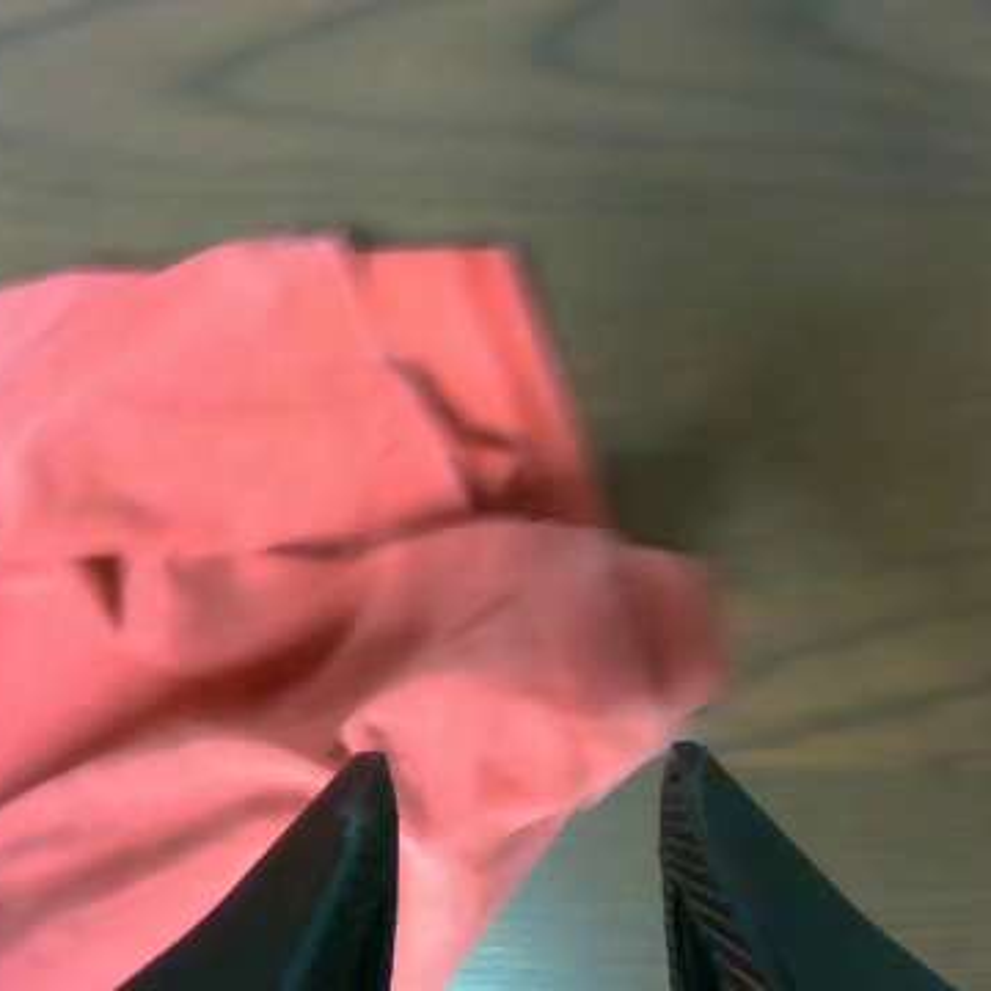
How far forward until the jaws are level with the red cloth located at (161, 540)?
~18 cm
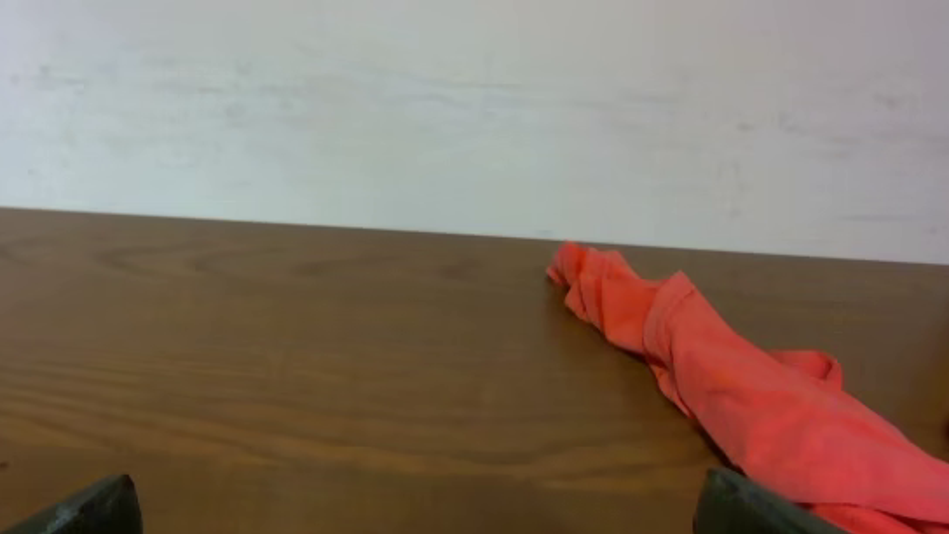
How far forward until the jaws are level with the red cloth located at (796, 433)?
~17 cm
